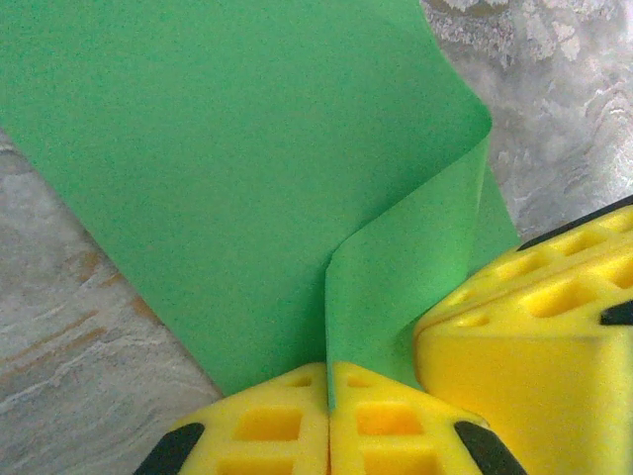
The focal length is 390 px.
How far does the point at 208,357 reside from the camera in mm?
81

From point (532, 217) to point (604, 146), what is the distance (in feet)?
0.17

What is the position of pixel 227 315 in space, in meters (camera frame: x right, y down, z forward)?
(-0.020, 0.016, 0.081)

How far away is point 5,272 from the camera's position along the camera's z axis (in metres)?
0.07

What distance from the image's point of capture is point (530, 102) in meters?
0.13

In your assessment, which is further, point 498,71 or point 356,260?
point 498,71

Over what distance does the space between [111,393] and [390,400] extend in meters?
0.05

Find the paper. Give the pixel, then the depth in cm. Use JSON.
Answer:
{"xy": [227, 168], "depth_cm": 7.9}

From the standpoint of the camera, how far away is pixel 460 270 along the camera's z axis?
0.320ft

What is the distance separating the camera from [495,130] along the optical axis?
0.395ft

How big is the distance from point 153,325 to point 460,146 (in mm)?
88

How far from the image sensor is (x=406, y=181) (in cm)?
9.9

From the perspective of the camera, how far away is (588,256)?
0.07 metres

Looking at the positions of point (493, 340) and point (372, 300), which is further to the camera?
point (372, 300)

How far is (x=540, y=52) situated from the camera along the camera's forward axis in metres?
0.13

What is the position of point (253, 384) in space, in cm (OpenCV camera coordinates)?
(-1.5, 3.2, 8.4)

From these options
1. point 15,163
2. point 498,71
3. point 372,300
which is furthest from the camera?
point 498,71

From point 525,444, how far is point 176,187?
7.8 centimetres
